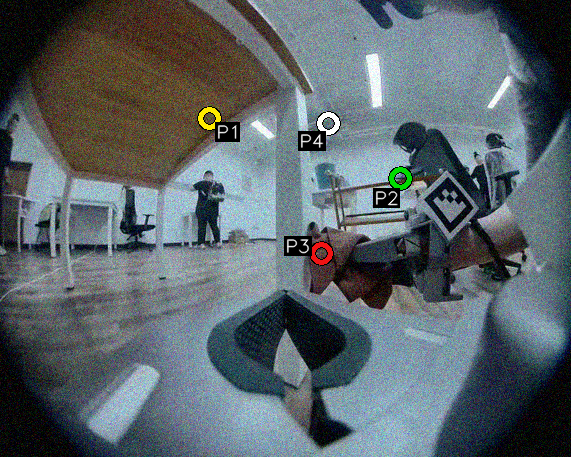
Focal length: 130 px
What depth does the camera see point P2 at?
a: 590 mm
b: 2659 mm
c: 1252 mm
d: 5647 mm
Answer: a: 590 mm
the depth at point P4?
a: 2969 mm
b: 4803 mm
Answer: a: 2969 mm
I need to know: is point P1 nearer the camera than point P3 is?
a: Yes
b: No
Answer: b: No
